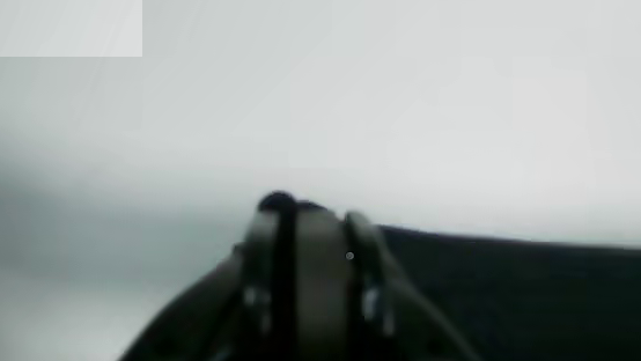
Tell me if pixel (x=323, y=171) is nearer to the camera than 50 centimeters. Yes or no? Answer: yes
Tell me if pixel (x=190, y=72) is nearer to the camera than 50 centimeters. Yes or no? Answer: yes
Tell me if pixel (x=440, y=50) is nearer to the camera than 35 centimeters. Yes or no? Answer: yes
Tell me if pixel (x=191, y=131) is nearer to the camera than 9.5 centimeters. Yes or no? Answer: no
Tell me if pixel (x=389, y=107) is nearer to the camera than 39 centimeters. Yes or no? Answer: yes
